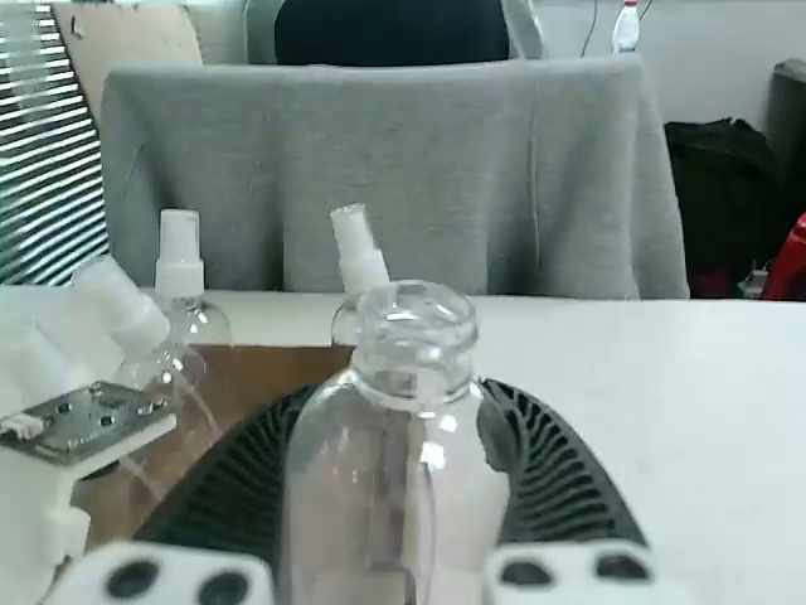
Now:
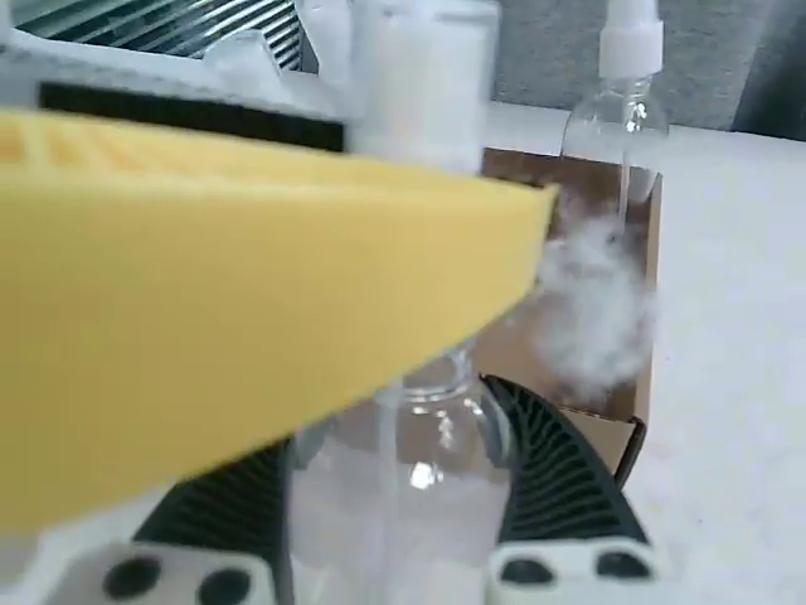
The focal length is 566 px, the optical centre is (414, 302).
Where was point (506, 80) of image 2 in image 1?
[303, 273]
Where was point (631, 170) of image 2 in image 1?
hidden
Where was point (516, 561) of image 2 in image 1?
on the gripper
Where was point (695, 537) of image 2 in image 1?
out of view
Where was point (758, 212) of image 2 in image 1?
[513, 358]
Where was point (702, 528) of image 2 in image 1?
out of view
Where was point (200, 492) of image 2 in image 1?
on the gripper
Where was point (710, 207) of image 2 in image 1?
[477, 360]
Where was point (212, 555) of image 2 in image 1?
on the gripper
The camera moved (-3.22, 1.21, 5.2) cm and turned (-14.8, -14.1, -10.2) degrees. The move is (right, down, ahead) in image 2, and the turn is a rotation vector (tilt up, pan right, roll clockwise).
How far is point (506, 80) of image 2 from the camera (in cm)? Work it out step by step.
Match in image 1: (303, 273)
Lens distortion: small
With the camera's turn undone = (303, 273) rotated by (14.8, 14.1, 10.2) degrees = (462, 115)
Disparity in x = 462 - 506 = -44 px
Pixels from centre = 462 - 414 = 48 px
Depth = (focal length · move right - pixels from centre · move ahead) / disparity = (566 · (-3.22) - 48 · 5.2) / (-44) = (-1822.52 - 249.6) / (-44) = -2072.12 / (-44) = 47.1 cm
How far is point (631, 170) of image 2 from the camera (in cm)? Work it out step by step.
Match in image 1: hidden, so can't triangulate
Depth ≈ 24.8 cm
